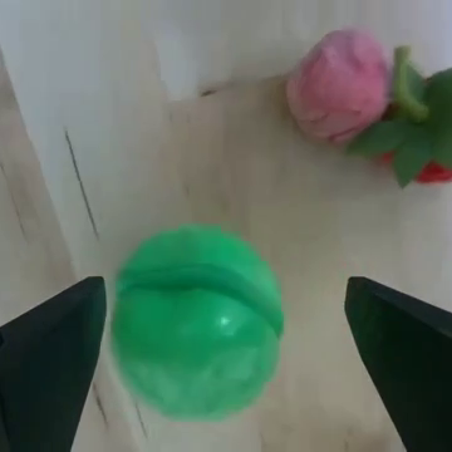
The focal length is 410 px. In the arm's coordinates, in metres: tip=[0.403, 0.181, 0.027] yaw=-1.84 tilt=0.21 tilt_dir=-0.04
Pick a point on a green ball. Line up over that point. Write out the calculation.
Green ball: at (199, 319)
Spot straight below the gripper: (239, 296)
Gap right in the image ~ -0.011 m
Gap up in the image ~ -0.003 m
Image right, in the arm's axes = (cos(yaw), sin(yaw)) = (cos(-1.84), sin(-1.84)) = (-0.266, -0.964)
Image up, in the arm's axes = (-sin(yaw), cos(yaw)) = (0.964, -0.266)
Move = gap right * image right + gap up * image up = -0.011 * (-0.266, -0.964) + (-0.003) * (0.964, -0.266) = (0.000, 0.011) m
New position = tip + move = (0.403, 0.181) + (0.000, 0.011) = (0.403, 0.192) m
Distance to move = sqrt(0.000**2 + 0.011**2) = 0.011 m
Lined up to begin with (within 0.02 m)? 0.011 < 0.02, so yes
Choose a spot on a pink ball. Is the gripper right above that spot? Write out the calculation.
Pink ball: at (339, 82)
Spot straight below the gripper: (239, 296)
Gap right in the image ~ 0.026 m
Gap up in the image ~ 0.057 m
Image right, in the arm's axes = (cos(yaw), sin(yaw)) = (cos(-1.84), sin(-1.84)) = (-0.266, -0.964)
Image up, in the arm's axes = (-sin(yaw), cos(yaw)) = (0.964, -0.266)
Move = gap right * image right + gap up * image up = 0.026 * (-0.266, -0.964) + 0.057 * (0.964, -0.266) = (0.048, -0.040) m
New position = tip + move = (0.403, 0.181) + (0.048, -0.040) = (0.451, 0.141) m
Distance to move = sqrt(0.048**2 + (-0.040)**2) = 0.062 m
Lined up (within 0.02 m)? 0.062 >= 0.02, so no
